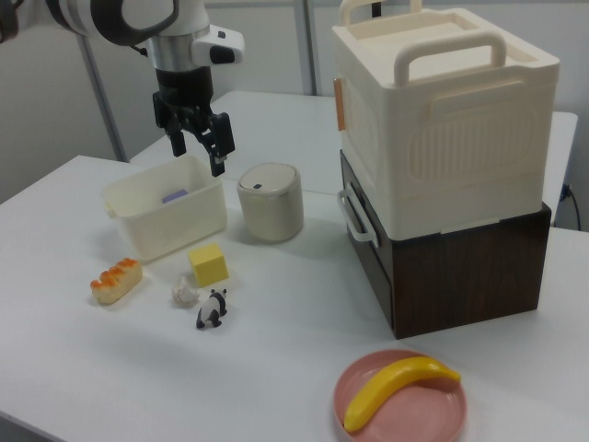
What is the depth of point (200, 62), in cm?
73.9
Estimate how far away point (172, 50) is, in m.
0.72
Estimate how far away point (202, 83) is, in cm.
77.1
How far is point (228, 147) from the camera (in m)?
0.81
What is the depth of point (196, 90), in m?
0.77
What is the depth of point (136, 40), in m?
0.66
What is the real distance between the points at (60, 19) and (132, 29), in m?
0.10
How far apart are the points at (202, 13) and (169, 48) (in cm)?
6.3
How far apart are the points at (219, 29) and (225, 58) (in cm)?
5.4
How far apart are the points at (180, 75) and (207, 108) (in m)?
0.06
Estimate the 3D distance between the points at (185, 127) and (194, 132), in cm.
3.0
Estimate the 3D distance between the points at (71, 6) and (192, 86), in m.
0.18
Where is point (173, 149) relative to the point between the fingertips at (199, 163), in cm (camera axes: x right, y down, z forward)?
-4.3, -2.3, 1.0
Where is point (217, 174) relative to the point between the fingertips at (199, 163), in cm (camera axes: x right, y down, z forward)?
3.3, 2.0, -3.1
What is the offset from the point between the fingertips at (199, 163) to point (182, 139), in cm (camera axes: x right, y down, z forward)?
-2.9, -4.0, 1.3
